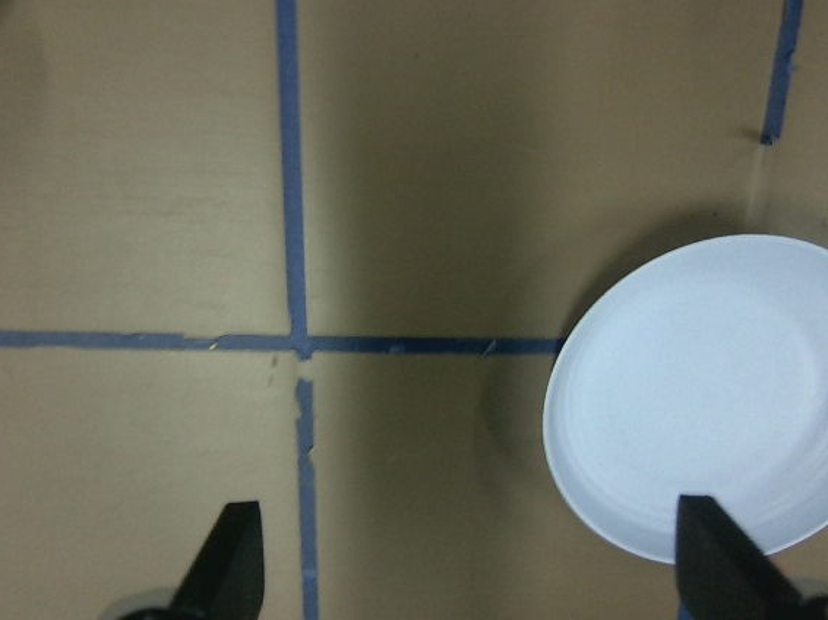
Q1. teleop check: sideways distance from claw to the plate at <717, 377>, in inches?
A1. 6.8 inches right

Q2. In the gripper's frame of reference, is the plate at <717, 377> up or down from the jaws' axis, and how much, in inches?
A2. 1.3 inches down

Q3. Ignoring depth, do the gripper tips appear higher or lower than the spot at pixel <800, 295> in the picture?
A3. lower

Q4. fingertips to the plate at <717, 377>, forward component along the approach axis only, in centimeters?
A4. around 24.8 centimeters

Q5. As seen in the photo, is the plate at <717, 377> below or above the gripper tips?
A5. above

